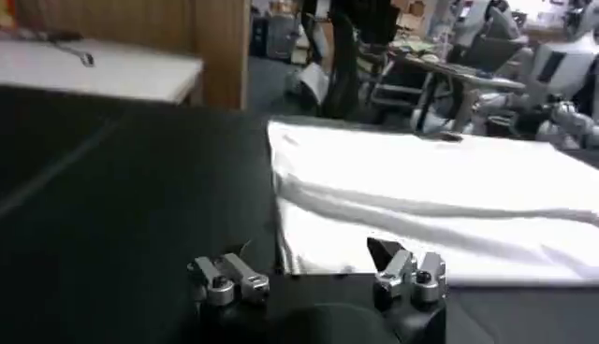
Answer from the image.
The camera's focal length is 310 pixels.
Is the shirt at (421, 188) at less than 90 cm from the camera?
A) No
B) Yes
B) Yes
what depth is point (190, 176) at
A) 34.9 cm
B) 17.0 cm
C) 71.5 cm
A) 34.9 cm
Determine whether point (66, 33) is located at a distance greater than 230 cm from the camera.
A) Yes
B) No
B) No
From this vantage point, how far off is point (550, 185)?
A) 44.3 cm
B) 31.1 cm
A) 44.3 cm
Is the distance from the camera to point (523, 330) smaller than the distance from the camera to point (171, 62)?
A) No
B) Yes
B) Yes
I need to know which of point (149, 190) and point (155, 118) is farther from the camera.
A) point (155, 118)
B) point (149, 190)
A) point (155, 118)
How far is point (550, 185) located from the shirt at (421, 188)?
A) 5.3 cm
B) 21.9 cm
C) 44.6 cm
D) 10.7 cm
B) 21.9 cm
